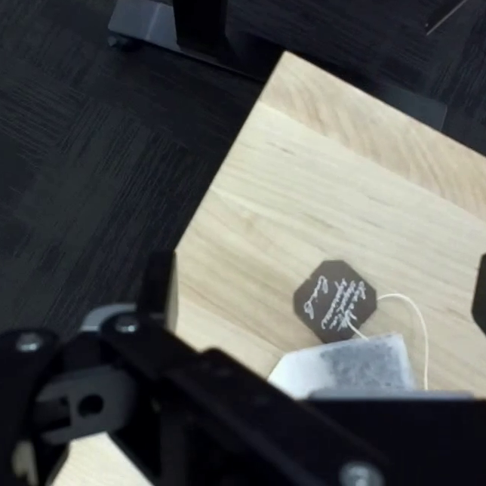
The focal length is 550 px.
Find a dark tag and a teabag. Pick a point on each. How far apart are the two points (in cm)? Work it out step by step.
Dark tag: pixel (335, 301), depth ~ 21.7 cm
Teabag: pixel (364, 363), depth ~ 20.6 cm
Difference in the image plane ~ 2.3 cm
Depth difference = 21.7 - 20.6 = 1.1 cm
Total distance = sqrt(difference in the image plane**2 + depth difference**2) = sqrt(2.3**2 + 1.1**2) = 2.5 cm
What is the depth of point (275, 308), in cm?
21.7
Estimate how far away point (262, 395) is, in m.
0.087
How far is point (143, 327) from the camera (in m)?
0.114
